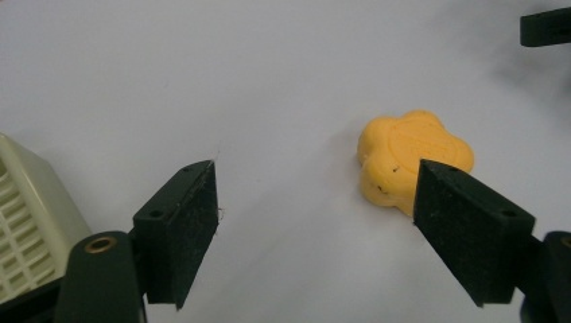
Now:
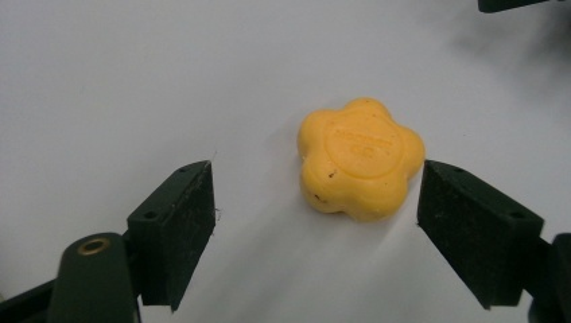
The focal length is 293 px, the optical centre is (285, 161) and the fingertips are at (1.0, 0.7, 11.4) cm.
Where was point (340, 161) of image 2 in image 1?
[402, 159]
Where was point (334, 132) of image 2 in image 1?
[397, 135]
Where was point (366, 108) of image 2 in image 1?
[424, 118]
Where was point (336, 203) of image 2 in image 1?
[395, 196]
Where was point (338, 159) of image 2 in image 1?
[401, 157]
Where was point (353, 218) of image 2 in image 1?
[405, 213]
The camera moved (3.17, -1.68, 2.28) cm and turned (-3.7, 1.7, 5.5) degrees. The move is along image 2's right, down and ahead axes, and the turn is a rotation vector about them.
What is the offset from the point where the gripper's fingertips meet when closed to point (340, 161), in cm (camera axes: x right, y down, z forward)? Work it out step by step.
In image 1: (402, 159)
Lens distortion: small
Without the rotation = (402, 159) rotated by (3.7, -1.7, -5.5) degrees = (391, 129)
Disparity in x = 391 - 340 = 51 px
Pixels from centre = 391 - 285 = 106 px
Depth = (focal length * move right - pixels from centre * move ahead) / disparity = (293 * 3.17 - 106 * 2.28) / 51 = (928.81 - 241.68) / 51 = 687.13 / 51 = 13.5 cm
Right of the camera = (x - centre x) * depth / focal length = (340 - 285) * 13.5 / 293 = 2.5 cm
Down from the camera = (y - centre y) * depth / focal length = (161 - 161) * 13.5 / 293 = 0.0 cm
Offset = (right, down, depth) - fingertips = (2.5, 0.0, 13.5) - (1.0, 0.7, 11.4) = (1.5, -0.7, 2.1) cm
Is that point where the fingertips would close? no
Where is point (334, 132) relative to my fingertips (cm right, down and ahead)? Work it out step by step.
In image 1: (397, 135)
Lens distortion: small
Without the rotation = (397, 135) rotated by (3.7, -1.7, -5.5) degrees = (384, 106)
Disparity in x = 384 - 334 = 50 px
Pixels from centre = 384 - 285 = 99 px
Depth = (focal length * move right - pixels from centre * move ahead) / disparity = (293 * 3.17 - 99 * 2.28) / 50 = (928.81 - 225.72) / 50 = 703.09 / 50 = 14.1 cm
Right of the camera = (x - centre x) * depth / focal length = (334 - 285) * 14.1 / 293 = 2.4 cm
Down from the camera = (y - centre y) * depth / focal length = (132 - 161) * 14.1 / 293 = -1.4 cm
Offset = (right, down, depth) - fingertips = (2.4, -1.4, 14.1) - (1.0, 0.7, 11.4) = (1.4, -2.1, 2.7) cm
Is that point where the fingertips would close? no
